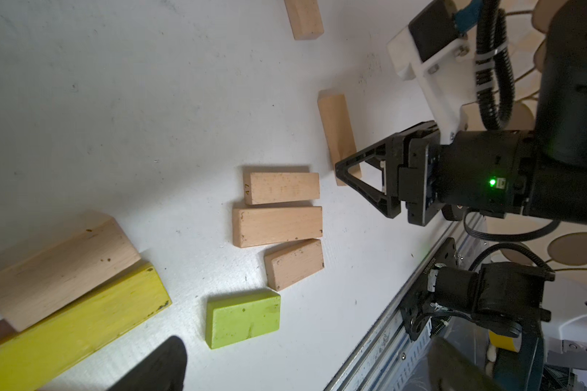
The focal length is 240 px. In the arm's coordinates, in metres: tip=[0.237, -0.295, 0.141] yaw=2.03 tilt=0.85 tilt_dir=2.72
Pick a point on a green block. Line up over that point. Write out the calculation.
Green block: pixel (241, 317)
Going straight down, the gripper lands at: (203, 286)
Gap right in the picture ≈ 0.026 m
Gap up in the picture ≈ -0.025 m
Picture right, in the arm's axes = (cos(yaw), sin(yaw)) = (cos(2.03), sin(2.03)) = (-0.443, 0.896)
Picture up, in the arm's axes = (-sin(yaw), cos(yaw)) = (-0.896, -0.443)
Move = gap right × picture right + gap up × picture up = 0.026 × (-0.443, 0.896) + (-0.025) × (-0.896, -0.443) = (0.011, 0.034) m
Target = tip + move = (0.237, -0.295) + (0.011, 0.034) = (0.248, -0.261) m
Length of the move = √(0.011² + 0.034²) = 0.036 m
Lined up before the move (within 0.02 m)? 0.036 ≥ 0.02, so no
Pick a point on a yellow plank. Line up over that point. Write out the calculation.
Yellow plank: pixel (22, 360)
Going straight down, the gripper lands at: (203, 286)
Gap right in the picture ≈ -0.090 m
Gap up in the picture ≈ -0.018 m
Picture right, in the arm's axes = (cos(yaw), sin(yaw)) = (cos(2.03), sin(2.03)) = (-0.443, 0.896)
Picture up, in the arm's axes = (-sin(yaw), cos(yaw)) = (-0.896, -0.443)
Move = gap right × picture right + gap up × picture up = -0.090 × (-0.443, 0.896) + (-0.018) × (-0.896, -0.443) = (0.056, -0.073) m
Target = tip + move = (0.237, -0.295) + (0.056, -0.073) = (0.293, -0.368) m
Length of the move = √(0.056² + (-0.073)²) = 0.092 m
Lined up before the move (within 0.02 m)? 0.092 ≥ 0.02, so no
